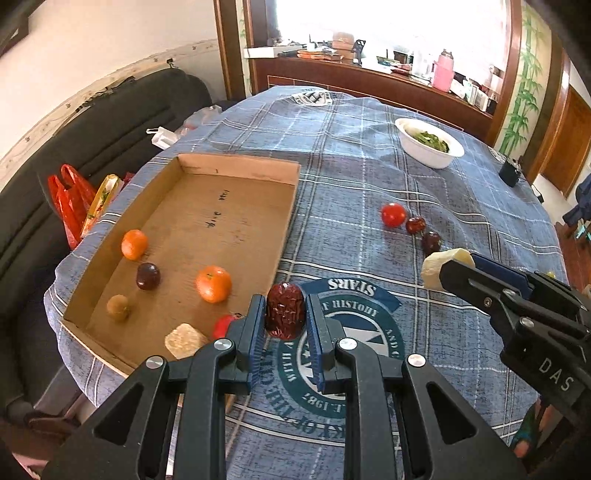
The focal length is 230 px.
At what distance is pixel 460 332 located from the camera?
6.99 inches

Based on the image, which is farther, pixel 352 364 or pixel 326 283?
pixel 326 283

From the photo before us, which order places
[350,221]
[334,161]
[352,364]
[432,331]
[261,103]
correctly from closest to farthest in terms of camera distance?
[352,364]
[432,331]
[350,221]
[334,161]
[261,103]

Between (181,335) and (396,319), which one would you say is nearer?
(181,335)

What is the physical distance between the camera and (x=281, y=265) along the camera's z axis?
0.241 metres

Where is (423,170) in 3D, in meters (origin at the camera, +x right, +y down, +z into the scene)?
(0.247, -0.126, 0.333)

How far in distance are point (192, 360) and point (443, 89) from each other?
997 mm

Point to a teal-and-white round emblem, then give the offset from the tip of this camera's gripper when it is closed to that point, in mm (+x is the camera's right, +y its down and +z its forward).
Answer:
(394, 338), offset (105, 57, 55)

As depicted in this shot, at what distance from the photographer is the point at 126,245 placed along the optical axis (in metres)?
0.216

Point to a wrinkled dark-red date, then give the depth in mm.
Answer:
(285, 311), 112 mm

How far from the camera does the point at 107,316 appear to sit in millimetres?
191

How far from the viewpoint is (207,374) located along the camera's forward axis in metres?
0.062

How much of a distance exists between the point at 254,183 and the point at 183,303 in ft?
0.635

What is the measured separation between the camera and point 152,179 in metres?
0.282

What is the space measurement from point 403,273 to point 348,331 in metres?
0.095

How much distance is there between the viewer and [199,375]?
0.061m

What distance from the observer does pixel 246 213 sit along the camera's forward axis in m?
0.284

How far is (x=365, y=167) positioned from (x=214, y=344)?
34.1cm

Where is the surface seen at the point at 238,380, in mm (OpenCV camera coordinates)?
(-15, 47, 66)
